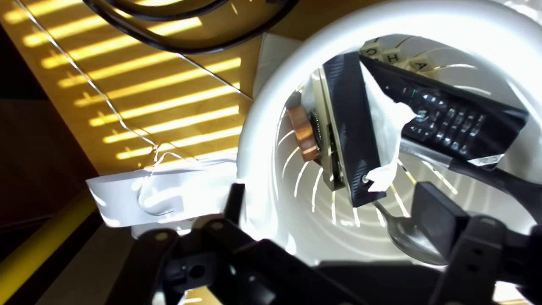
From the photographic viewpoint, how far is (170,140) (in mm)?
418

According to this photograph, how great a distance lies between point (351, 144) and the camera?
10.81 inches

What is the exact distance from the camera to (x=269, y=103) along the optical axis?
8.57 inches

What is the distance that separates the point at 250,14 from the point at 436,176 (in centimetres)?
26.9

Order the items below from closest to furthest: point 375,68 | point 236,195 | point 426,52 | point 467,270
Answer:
point 467,270 < point 236,195 < point 375,68 < point 426,52

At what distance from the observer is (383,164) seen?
27.6 centimetres

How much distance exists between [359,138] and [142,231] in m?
0.358

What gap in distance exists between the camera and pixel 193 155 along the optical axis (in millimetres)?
427

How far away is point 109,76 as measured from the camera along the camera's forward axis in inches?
14.96

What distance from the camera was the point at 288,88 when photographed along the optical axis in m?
0.212

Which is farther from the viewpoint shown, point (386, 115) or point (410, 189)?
point (410, 189)

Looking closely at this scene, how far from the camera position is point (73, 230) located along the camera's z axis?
786 millimetres

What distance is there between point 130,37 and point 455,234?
37.0 centimetres

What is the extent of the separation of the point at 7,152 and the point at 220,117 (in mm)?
1424

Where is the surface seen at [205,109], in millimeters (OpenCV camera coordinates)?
(-86, -57, 394)

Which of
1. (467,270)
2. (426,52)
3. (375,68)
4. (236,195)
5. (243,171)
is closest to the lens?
(467,270)

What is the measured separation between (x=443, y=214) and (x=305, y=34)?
0.268 metres

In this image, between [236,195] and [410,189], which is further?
[410,189]

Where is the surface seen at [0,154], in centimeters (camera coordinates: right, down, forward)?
(-117.3, 0.3, 134.1)

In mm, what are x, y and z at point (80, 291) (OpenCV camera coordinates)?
(-583, 415, 941)

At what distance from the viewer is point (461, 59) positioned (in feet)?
1.006

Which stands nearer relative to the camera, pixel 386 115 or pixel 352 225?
pixel 386 115

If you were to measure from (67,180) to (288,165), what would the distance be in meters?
1.423
